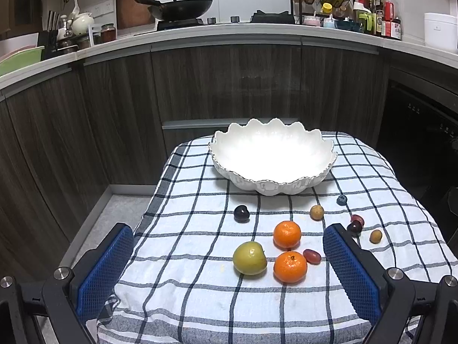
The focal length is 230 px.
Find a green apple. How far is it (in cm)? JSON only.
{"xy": [250, 257], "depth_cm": 28.2}
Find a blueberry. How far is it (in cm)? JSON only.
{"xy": [342, 199], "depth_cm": 40.6}
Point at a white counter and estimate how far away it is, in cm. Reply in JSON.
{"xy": [231, 35], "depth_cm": 77.1}
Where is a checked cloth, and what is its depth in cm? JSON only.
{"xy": [216, 310], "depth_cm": 25.1}
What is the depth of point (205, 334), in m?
0.219
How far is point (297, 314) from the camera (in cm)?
23.4
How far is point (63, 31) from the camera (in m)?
1.030
